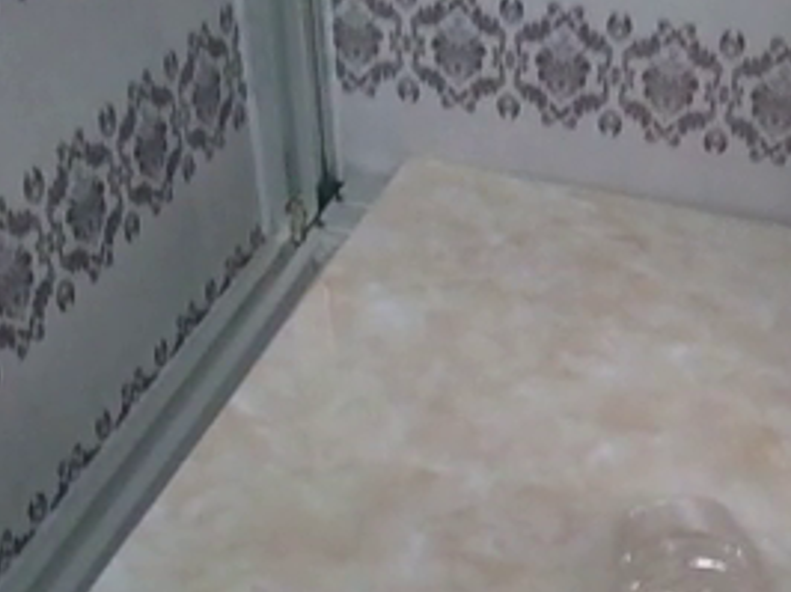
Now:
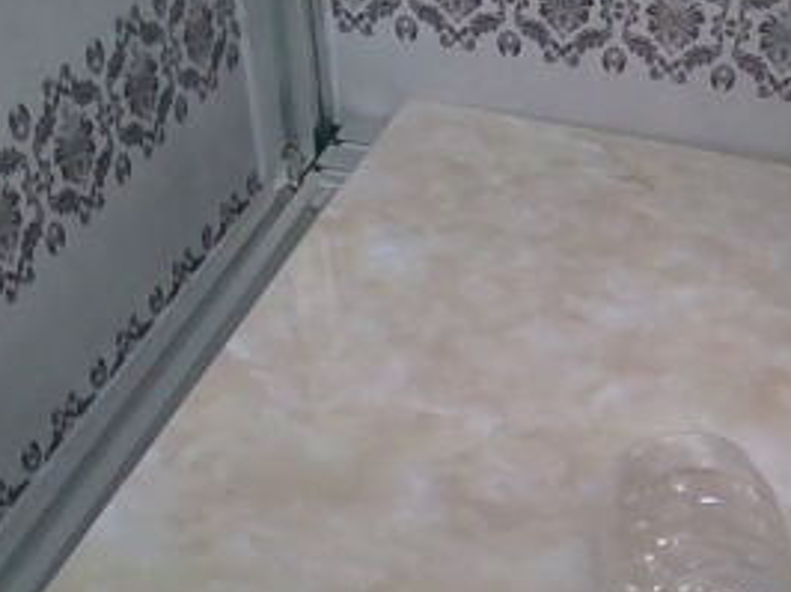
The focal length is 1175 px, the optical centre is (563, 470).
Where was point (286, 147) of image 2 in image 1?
[290, 202]
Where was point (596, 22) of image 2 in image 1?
[593, 86]
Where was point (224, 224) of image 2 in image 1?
[228, 278]
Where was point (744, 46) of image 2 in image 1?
[737, 111]
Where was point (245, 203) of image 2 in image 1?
[248, 257]
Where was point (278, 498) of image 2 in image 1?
[279, 553]
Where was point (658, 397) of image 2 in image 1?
[651, 455]
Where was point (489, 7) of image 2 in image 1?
[489, 71]
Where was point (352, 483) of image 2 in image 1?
[352, 539]
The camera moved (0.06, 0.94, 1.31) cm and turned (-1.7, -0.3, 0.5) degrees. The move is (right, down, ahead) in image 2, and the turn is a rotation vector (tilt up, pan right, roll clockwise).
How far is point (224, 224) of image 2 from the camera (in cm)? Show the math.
In image 1: (228, 278)
Lens distortion: small
Without the rotation = (228, 278) rotated by (1.7, 0.3, -0.5) degrees = (231, 245)
Disparity in y = 245 − 224 = 21 px
Pixels from centre = 245 − 470 = -225 px
Depth = (focal length × move down − pixels from centre × move ahead) / disparity = (1175 × 0.94 − (-225) × 1.31) / 21 = (1104.5 − (-294.75)) / 21 = 1399.25 / 21 = 66.6 cm
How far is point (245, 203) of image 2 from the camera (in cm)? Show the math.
In image 1: (248, 257)
Lens distortion: small
Without the rotation = (248, 257) rotated by (1.7, 0.3, -0.5) degrees = (251, 224)
Disparity in y = 224 − 203 = 21 px
Pixels from centre = 224 − 470 = -246 px
Depth = (focal length × move down − pixels from centre × move ahead) / disparity = (1175 × 0.94 − (-246) × 1.31) / 21 = (1104.5 − (-322.26)) / 21 = 1426.76 / 21 = 67.9 cm
